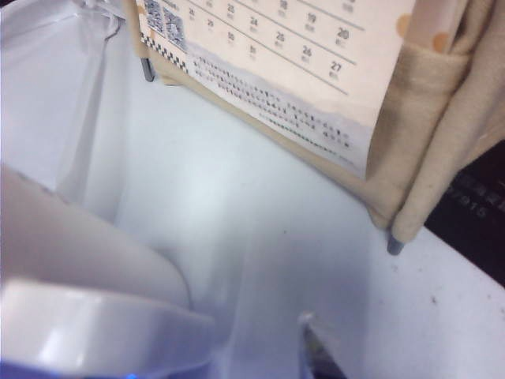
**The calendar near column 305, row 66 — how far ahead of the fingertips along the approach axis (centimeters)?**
Around 7 cm

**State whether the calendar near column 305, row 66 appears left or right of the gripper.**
Right

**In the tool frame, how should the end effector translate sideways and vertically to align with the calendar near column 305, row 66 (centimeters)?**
Right: 2 cm, up: 5 cm

